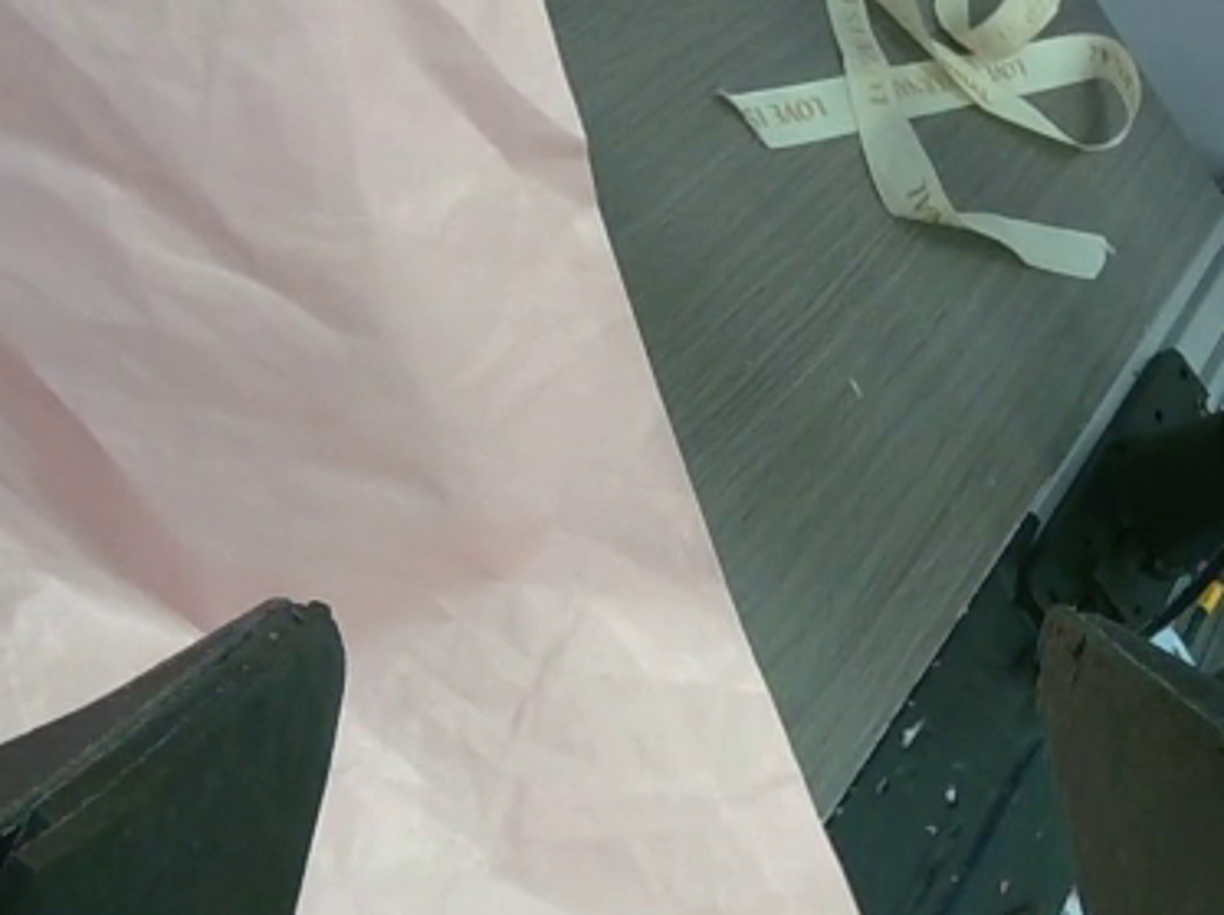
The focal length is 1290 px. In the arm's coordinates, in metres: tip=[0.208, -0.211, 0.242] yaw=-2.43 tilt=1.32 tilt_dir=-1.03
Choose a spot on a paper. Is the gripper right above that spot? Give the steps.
Paper: pixel (139, 273)
Going straight down, the gripper lands at: (180, 827)
Offset right in the image ≈ -0.044 m
Offset up in the image ≈ 0.104 m
Image right, in the arm's axes = (cos(yaw), sin(yaw)) = (cos(-2.43), sin(-2.43)) = (-0.757, -0.653)
Image up, in the arm's axes = (-sin(yaw), cos(yaw)) = (0.653, -0.757)
Move = offset right × image right + offset up × image up = -0.044 × (-0.757, -0.653) + 0.104 × (0.653, -0.757) = (0.101, -0.050) m
Goal = tip + move = (0.208, -0.211) + (0.101, -0.050) = (0.309, -0.261) m
Length of the move = √(0.101² + (-0.050)²) = 0.113 m
Lined up (within 0.02 m)? 0.113 ≥ 0.02, so no
